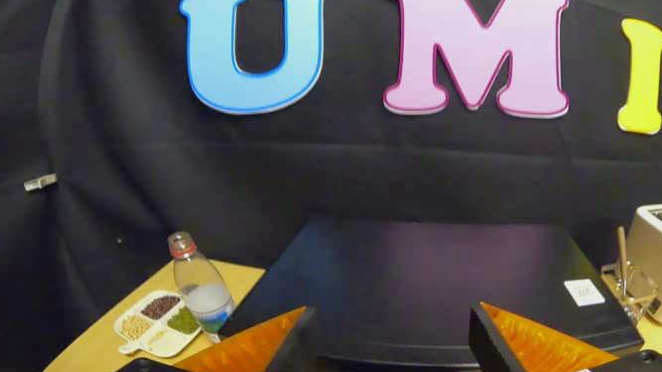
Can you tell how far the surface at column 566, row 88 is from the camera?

around 0.480 meters

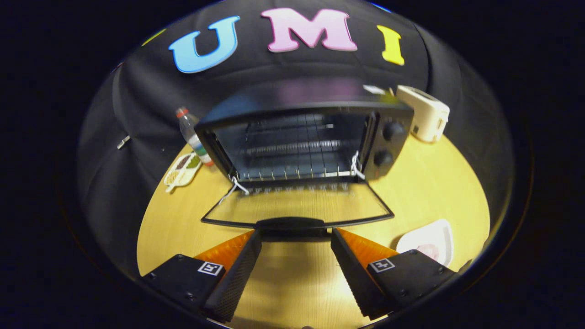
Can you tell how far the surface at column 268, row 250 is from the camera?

around 0.229 meters

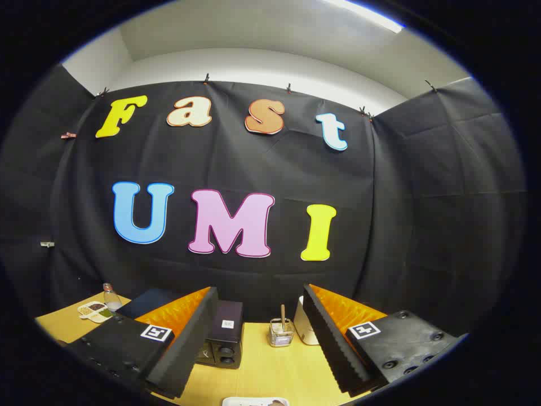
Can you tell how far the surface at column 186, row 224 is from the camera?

around 0.707 meters

